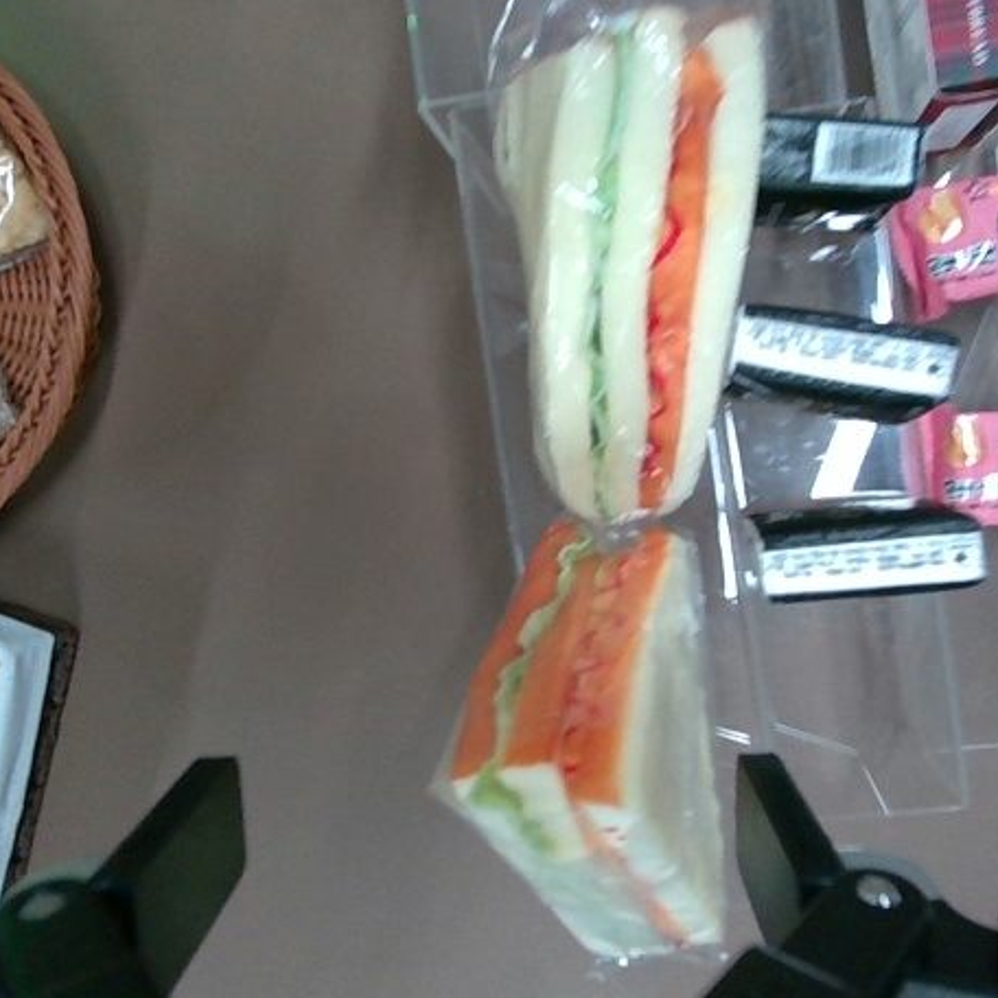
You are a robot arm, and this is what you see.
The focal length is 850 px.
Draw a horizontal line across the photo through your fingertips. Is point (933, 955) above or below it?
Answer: Below
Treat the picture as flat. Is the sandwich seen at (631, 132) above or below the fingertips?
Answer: Above
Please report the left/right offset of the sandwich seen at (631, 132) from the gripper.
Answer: 28 millimeters to the right
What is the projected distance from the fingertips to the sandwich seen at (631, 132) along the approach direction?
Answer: About 51 millimeters
